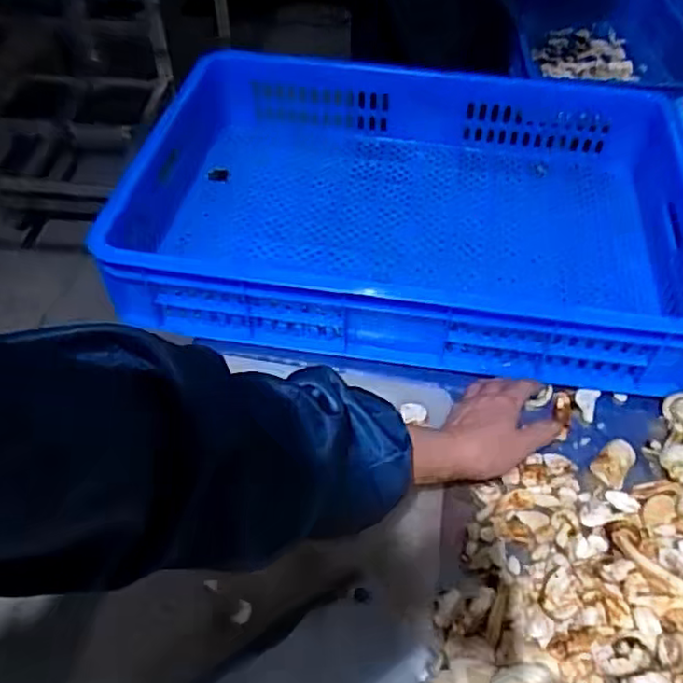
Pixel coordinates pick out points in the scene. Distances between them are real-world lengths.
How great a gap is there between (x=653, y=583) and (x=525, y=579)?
0.09m

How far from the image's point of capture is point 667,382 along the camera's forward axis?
1.995 ft

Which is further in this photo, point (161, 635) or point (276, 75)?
point (276, 75)

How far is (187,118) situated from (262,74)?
13.6 centimetres

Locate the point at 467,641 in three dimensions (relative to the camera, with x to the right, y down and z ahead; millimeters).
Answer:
(94, 223, 467)

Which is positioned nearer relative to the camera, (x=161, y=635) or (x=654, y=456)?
(x=161, y=635)

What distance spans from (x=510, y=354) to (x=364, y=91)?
1.405 ft

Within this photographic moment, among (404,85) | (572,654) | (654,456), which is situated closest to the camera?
(572,654)

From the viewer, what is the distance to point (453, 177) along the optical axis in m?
0.86

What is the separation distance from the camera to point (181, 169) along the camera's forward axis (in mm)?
768

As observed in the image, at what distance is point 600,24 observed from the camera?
5.303 ft

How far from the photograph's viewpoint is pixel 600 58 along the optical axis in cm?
157.0

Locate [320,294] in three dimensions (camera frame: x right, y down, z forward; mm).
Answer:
(-19, -42, 590)

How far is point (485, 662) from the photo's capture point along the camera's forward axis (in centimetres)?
45.1

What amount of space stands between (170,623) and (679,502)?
42.5cm

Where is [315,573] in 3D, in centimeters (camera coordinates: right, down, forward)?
(-2.0, 18.2, 49.8)

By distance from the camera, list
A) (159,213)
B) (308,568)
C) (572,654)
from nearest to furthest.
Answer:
(572,654), (308,568), (159,213)

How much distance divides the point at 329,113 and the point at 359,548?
610 millimetres

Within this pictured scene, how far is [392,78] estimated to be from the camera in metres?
0.83

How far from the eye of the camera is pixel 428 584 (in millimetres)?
488

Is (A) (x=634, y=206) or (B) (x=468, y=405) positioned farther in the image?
(A) (x=634, y=206)

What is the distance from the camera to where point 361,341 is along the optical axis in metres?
0.65

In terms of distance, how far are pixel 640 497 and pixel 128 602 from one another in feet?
1.42
